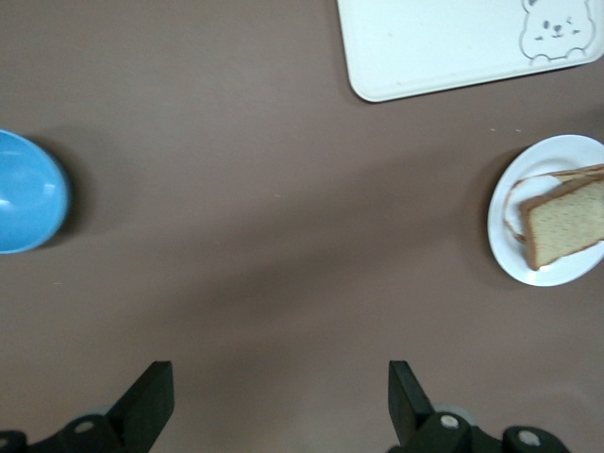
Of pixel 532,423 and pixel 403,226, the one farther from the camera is pixel 532,423.
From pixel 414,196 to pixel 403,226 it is five centimetres.
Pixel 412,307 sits fifty-five centimetres from the camera.
